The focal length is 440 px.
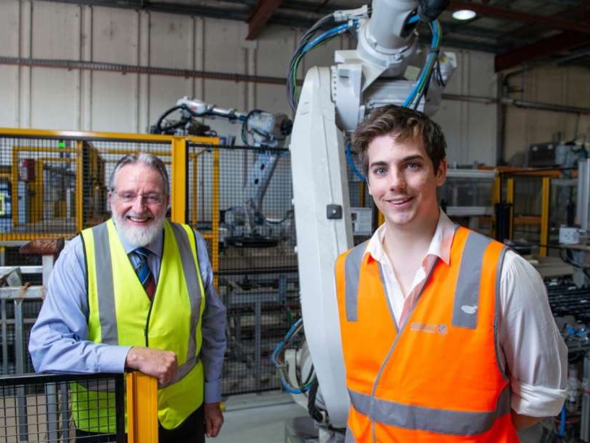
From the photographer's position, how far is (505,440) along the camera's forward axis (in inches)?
44.9

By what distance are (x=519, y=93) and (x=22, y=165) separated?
1012cm

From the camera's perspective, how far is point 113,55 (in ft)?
25.4

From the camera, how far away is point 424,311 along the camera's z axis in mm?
1145

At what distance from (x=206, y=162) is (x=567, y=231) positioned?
491 cm

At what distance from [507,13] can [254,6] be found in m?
4.26

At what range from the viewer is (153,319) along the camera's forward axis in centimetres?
147

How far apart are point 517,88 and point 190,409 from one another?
35.5 ft

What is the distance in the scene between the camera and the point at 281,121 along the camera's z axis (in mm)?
4089

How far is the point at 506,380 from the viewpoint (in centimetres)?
114

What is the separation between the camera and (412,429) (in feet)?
3.79

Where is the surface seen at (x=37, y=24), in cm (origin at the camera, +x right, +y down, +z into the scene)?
(-438, -335, 738)

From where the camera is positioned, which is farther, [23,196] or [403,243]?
[23,196]

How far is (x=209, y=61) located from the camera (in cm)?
822

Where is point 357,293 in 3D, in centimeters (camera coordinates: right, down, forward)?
(19, 22, 131)

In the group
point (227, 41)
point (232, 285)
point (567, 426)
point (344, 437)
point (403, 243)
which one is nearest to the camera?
point (403, 243)

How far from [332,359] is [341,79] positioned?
4.46 feet

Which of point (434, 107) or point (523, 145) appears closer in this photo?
point (434, 107)

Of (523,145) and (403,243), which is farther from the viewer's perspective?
(523,145)

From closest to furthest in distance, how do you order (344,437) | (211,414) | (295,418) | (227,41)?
(211,414), (344,437), (295,418), (227,41)

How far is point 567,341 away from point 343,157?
171cm

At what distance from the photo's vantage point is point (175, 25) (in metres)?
8.02

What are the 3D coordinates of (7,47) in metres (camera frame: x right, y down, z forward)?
(-4.81, -2.91, 7.26)
